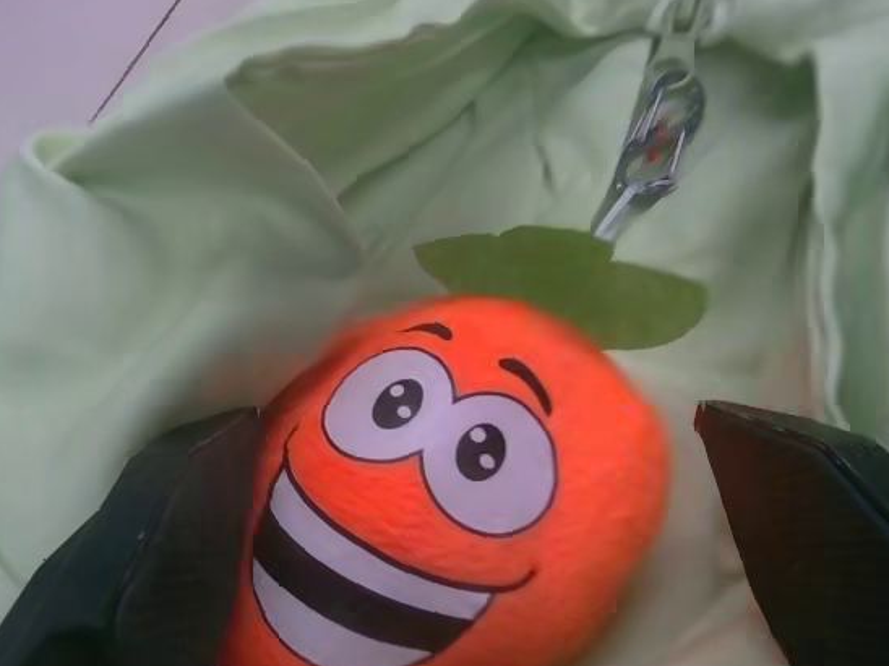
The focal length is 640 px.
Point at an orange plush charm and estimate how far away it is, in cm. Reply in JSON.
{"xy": [464, 467], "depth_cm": 8.7}
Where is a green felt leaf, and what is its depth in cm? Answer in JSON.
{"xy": [630, 307], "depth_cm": 12.1}
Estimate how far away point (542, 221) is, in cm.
13.0
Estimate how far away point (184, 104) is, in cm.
8.4
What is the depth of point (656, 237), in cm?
12.5
